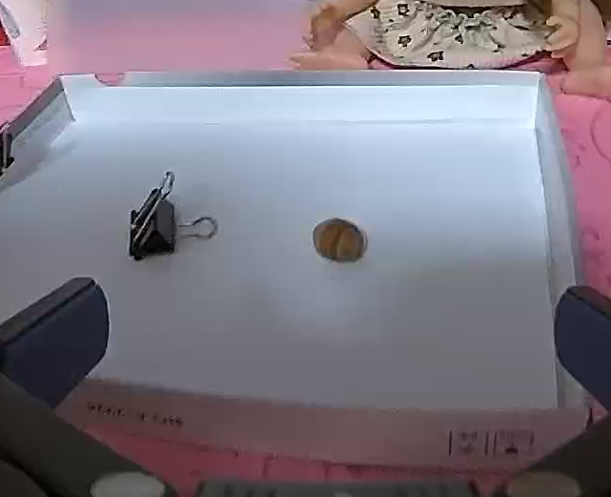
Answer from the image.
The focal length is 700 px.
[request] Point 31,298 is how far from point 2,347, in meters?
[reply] around 0.23 meters
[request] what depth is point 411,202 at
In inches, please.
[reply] around 13 inches
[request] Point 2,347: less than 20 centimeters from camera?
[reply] yes
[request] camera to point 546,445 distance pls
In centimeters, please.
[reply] around 21 centimeters
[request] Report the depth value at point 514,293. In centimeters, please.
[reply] around 29 centimeters
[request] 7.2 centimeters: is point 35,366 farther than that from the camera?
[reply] yes
